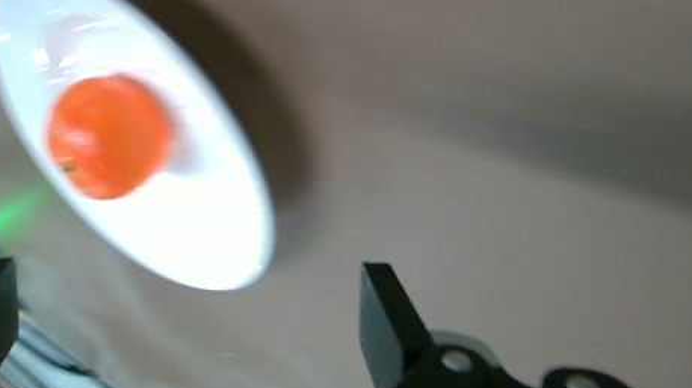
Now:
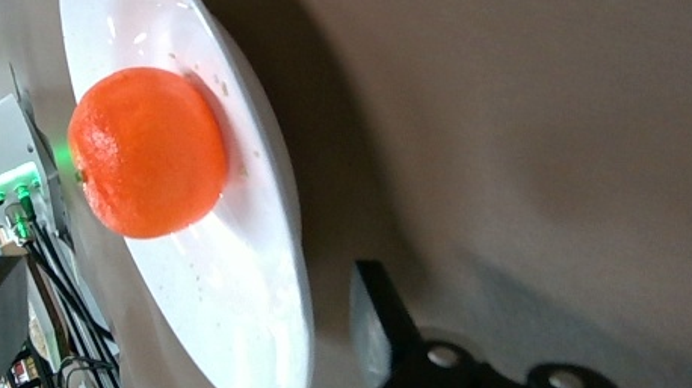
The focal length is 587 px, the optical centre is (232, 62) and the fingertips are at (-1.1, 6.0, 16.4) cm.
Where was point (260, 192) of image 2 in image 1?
[200, 135]
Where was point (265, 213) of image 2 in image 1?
[207, 149]
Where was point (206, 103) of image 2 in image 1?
[140, 89]
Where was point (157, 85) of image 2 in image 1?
[104, 85]
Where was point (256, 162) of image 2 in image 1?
[193, 114]
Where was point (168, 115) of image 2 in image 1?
[118, 102]
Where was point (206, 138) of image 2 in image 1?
[148, 111]
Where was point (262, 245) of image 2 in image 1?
[213, 171]
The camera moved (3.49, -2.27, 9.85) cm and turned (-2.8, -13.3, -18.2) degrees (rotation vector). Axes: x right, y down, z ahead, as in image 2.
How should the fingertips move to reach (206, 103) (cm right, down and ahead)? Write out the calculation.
Match in image 1: (140, 89)
Lens distortion: small
Without the rotation = (140, 89) rotated by (2.8, 13.3, 18.2) degrees = (276, 52)
Disparity in x = 276 - 206 = 70 px
Pixels from centre = 276 - 232 = 44 px
Depth = (focal length * move right - pixels from centre * move ahead) / disparity = (587 * 3.49 - 44 * 9.85) / 70 = (2048.63 - 433.4) / 70 = 1615.23 / 70 = 23.1 cm
Right of the camera = (x - centre x) * depth / focal length = (206 - 232) * 23.1 / 587 = -1.0 cm
Down from the camera = (y - centre y) * depth / focal length = (103 - 62) * 23.1 / 587 = 1.6 cm
From the fingertips = (right, down, depth) - fingertips = (-1.0, 1.6, 23.1) - (-1.1, 6.0, 16.4) = (0.1, -4.4, 6.7) cm
Between the fingers? no
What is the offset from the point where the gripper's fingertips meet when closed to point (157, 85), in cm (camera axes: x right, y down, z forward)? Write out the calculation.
Match in image 1: (104, 85)
Lens distortion: small
Without the rotation = (104, 85) rotated by (2.8, 13.3, 18.2) degrees = (244, 37)
Disparity in x = 244 - 157 = 87 px
Pixels from centre = 244 - 232 = 12 px
Depth = (focal length * move right - pixels from centre * move ahead) / disparity = (587 * 3.49 - 12 * 9.85) / 87 = (2048.63 - 118.2) / 87 = 1930.43 / 87 = 22.2 cm
Right of the camera = (x - centre x) * depth / focal length = (157 - 232) * 22.2 / 587 = -2.8 cm
Down from the camera = (y - centre y) * depth / focal length = (85 - 62) * 22.2 / 587 = 0.9 cm
From the fingertips = (right, down, depth) - fingertips = (-2.8, 0.9, 22.2) - (-1.1, 6.0, 16.4) = (-1.7, -5.1, 5.8) cm
Between the fingers? no
